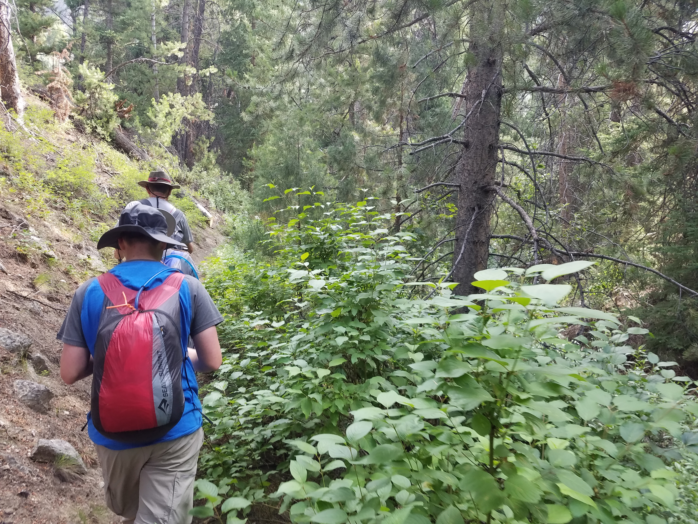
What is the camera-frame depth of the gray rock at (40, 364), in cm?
350.2
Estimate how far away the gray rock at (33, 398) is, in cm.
308.4
